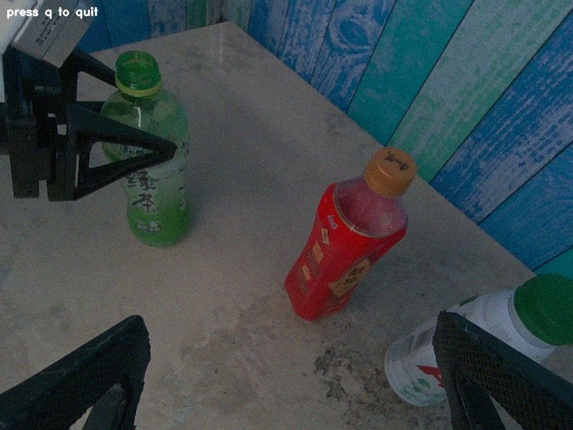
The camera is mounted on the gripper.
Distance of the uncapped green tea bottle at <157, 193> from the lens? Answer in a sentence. Along the camera's viewing axis, the uncapped green tea bottle at <157, 193> is 32.2 centimeters out.
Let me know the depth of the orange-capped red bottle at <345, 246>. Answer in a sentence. As far as I can tell, the orange-capped red bottle at <345, 246> is 25.6 centimeters from the camera.
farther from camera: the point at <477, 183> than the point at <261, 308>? Yes.
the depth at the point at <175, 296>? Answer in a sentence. In camera coordinates, the point at <175, 296> has a depth of 36.8 centimeters.
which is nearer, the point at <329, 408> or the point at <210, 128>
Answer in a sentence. Comparing the point at <329, 408> and the point at <210, 128>, the smaller distance from the camera belongs to the point at <329, 408>.
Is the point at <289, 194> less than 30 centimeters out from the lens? No.
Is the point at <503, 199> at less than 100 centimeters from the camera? Yes.
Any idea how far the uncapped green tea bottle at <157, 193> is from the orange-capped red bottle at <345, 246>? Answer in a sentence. As the crow flies, the uncapped green tea bottle at <157, 193> to the orange-capped red bottle at <345, 246> is 18.0 centimeters.
